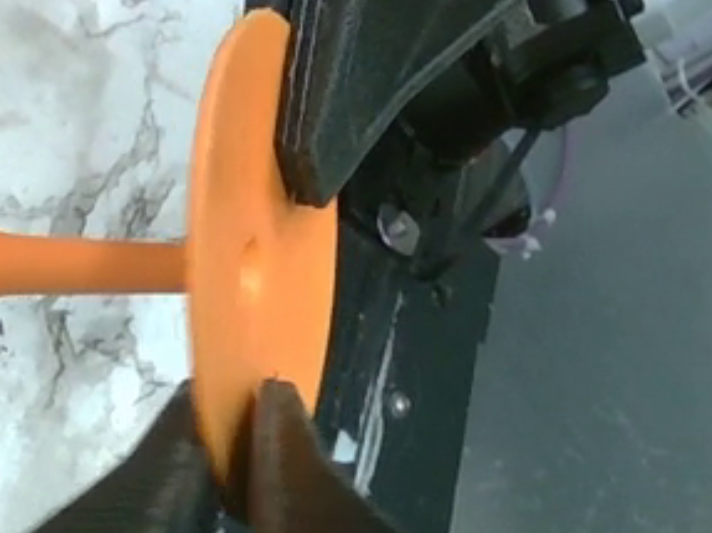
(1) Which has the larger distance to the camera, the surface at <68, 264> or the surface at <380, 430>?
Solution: the surface at <380, 430>
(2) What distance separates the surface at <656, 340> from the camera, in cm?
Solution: 67.6 centimetres
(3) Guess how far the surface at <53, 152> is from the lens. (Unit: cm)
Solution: 40.1 centimetres
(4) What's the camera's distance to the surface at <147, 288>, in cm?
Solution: 14.7 centimetres
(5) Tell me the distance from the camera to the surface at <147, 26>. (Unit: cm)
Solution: 46.5 centimetres
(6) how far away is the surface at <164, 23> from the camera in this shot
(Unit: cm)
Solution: 47.4 centimetres
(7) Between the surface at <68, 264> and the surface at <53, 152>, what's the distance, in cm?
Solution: 27.2 centimetres
